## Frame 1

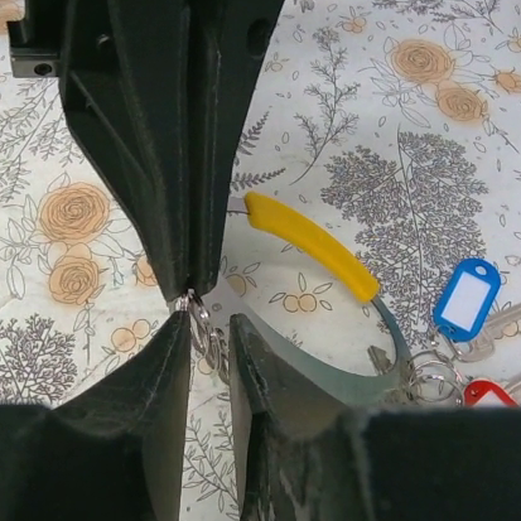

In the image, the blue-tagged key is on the right.
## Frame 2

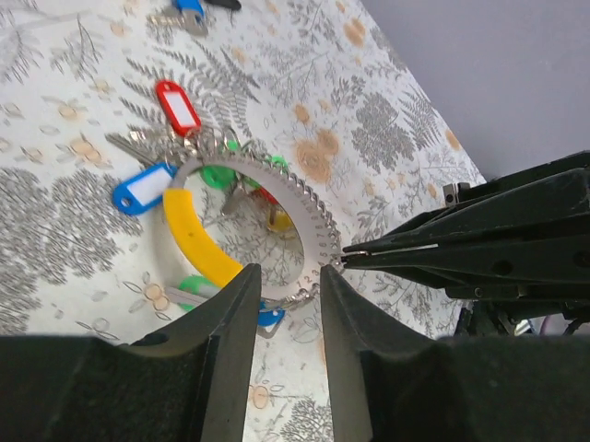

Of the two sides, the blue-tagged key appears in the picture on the left.
